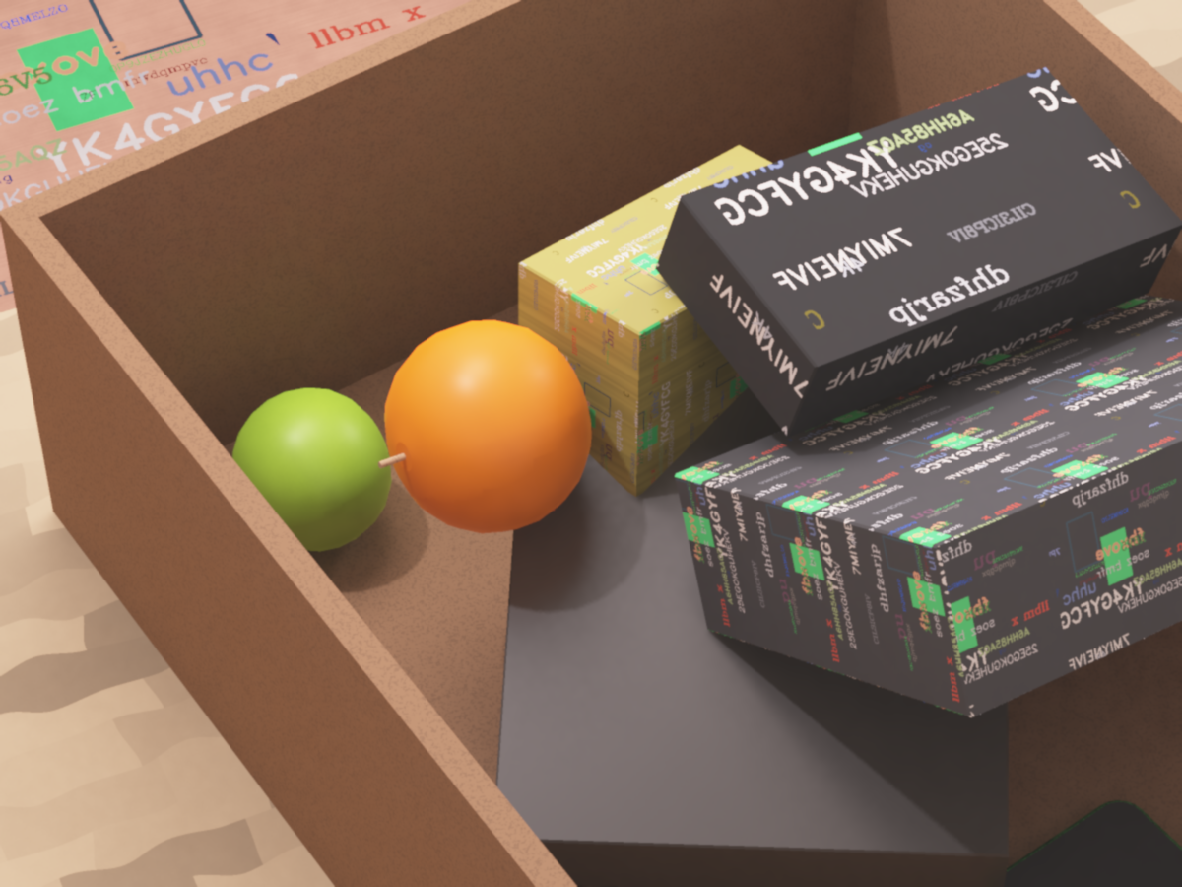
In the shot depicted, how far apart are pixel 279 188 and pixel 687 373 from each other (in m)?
0.181

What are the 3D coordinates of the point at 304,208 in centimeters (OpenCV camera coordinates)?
(-11.1, -9.1, 140.8)

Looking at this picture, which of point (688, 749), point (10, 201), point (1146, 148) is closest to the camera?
point (688, 749)

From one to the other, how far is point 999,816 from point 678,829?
114 millimetres

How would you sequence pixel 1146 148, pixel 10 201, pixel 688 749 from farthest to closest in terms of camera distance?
pixel 10 201 > pixel 1146 148 > pixel 688 749

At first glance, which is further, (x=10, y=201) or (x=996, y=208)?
(x=10, y=201)

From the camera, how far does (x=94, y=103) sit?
8.876 feet

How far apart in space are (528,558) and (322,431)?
0.109m

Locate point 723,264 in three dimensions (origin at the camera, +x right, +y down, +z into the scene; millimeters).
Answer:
(47, -64, 1287)

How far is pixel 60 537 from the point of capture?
144.7cm

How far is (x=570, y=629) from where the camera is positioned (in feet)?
4.347

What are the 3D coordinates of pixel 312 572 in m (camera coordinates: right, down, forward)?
(-0.093, 0.043, 1.214)

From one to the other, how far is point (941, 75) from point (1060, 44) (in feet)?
0.317

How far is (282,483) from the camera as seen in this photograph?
139.3 centimetres

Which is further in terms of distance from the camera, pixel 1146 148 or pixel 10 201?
pixel 10 201

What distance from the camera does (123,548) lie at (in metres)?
1.385

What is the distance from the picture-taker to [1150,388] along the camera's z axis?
1.283 m

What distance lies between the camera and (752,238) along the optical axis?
129.1 centimetres

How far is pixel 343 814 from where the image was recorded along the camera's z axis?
4.207 feet

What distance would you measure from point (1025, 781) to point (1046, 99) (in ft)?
0.846

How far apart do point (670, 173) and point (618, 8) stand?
0.360 feet

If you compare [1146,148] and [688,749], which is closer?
[688,749]

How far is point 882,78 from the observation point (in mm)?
1537
